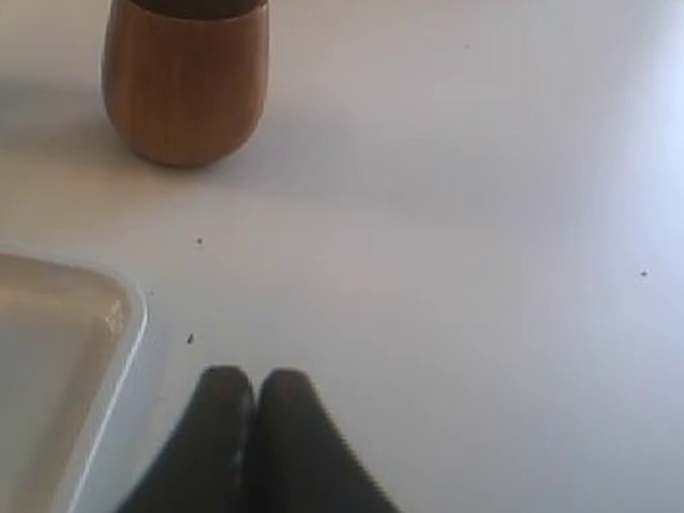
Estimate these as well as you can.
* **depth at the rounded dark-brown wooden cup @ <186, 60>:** 38.7 centimetres
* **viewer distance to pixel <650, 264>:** 43.0 centimetres
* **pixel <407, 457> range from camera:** 32.2 centimetres
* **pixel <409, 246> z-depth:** 41.5 centimetres
